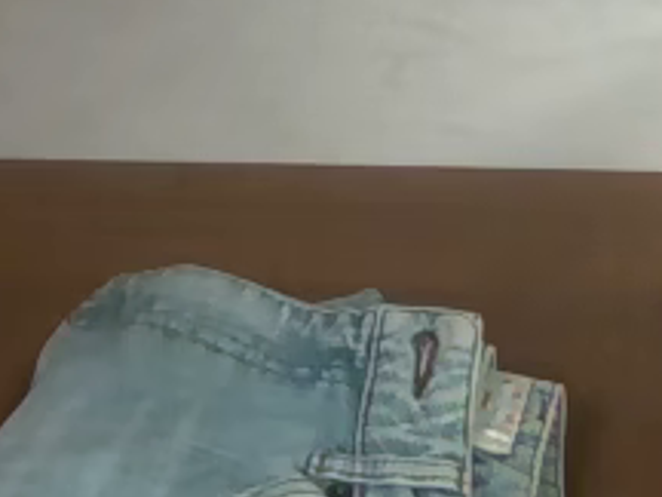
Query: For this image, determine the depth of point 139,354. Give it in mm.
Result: 369 millimetres
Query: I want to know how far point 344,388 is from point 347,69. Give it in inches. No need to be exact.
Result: 12 inches
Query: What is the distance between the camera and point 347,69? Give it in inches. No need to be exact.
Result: 24 inches
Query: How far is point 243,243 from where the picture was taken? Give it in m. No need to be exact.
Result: 0.56 metres
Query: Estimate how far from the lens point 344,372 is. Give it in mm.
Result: 360 millimetres
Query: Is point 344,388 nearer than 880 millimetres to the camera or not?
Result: yes
